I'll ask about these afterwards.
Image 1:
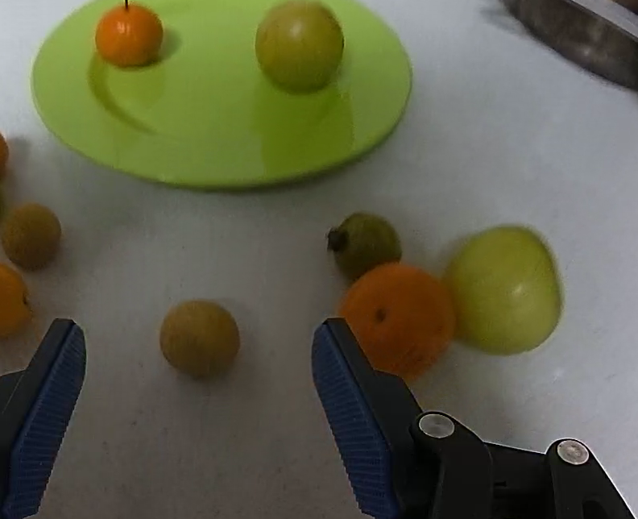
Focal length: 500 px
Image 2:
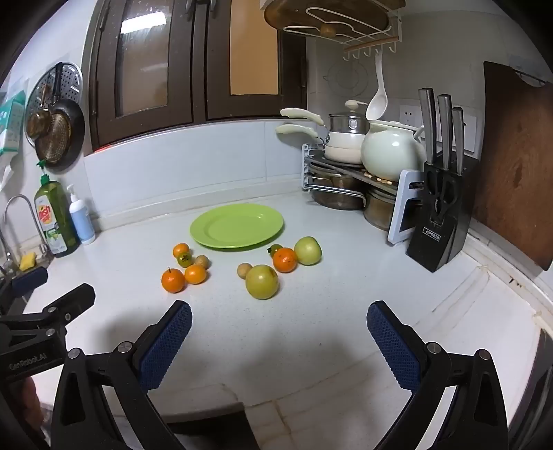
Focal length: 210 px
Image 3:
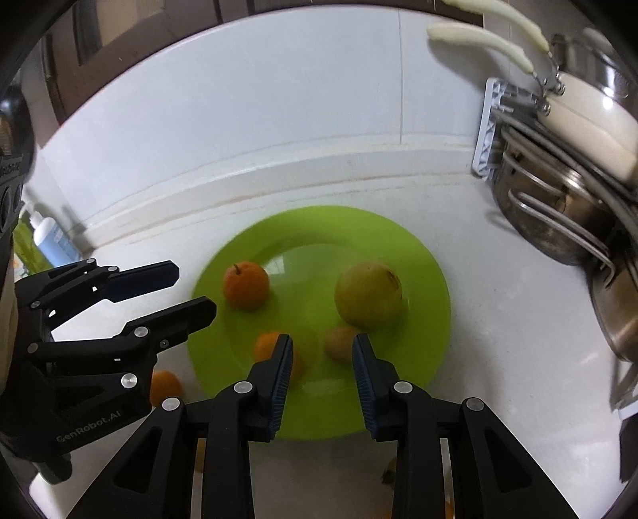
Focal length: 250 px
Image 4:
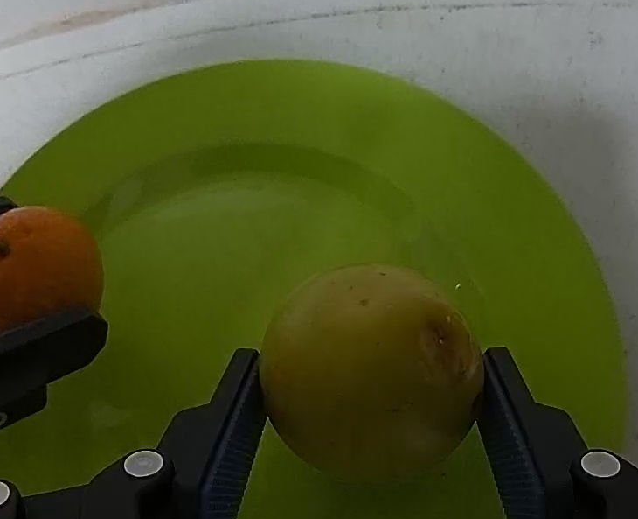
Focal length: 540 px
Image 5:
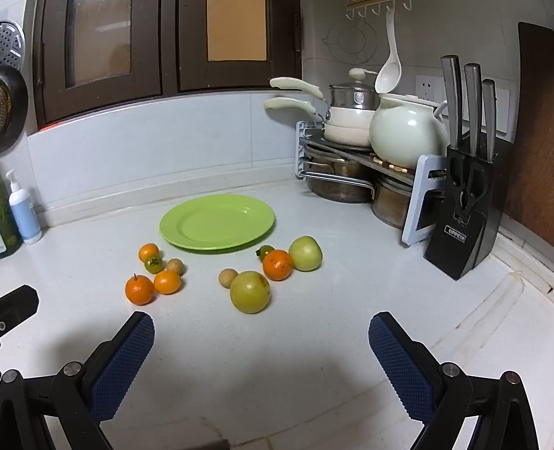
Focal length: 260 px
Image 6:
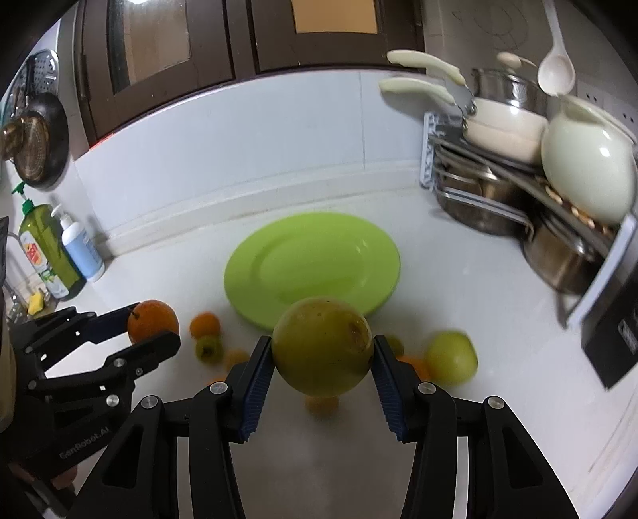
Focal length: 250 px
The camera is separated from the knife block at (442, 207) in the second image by 289 mm.
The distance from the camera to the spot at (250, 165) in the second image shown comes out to 638 mm.
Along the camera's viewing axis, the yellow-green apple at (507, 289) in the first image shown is 164 mm out.
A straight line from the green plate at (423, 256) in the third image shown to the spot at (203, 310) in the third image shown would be 176 mm long.
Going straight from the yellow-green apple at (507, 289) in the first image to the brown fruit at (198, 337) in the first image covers 106 mm.
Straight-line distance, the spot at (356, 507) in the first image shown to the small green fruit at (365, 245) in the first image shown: 96 mm.
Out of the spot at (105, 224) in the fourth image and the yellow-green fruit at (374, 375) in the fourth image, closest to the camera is the yellow-green fruit at (374, 375) in the fourth image.
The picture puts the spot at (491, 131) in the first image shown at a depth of 277 mm.
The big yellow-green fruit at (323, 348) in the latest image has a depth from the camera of 93 mm.
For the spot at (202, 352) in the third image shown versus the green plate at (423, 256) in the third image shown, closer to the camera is the spot at (202, 352) in the third image shown.
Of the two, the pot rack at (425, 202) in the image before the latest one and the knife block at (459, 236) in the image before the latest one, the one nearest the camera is the knife block.
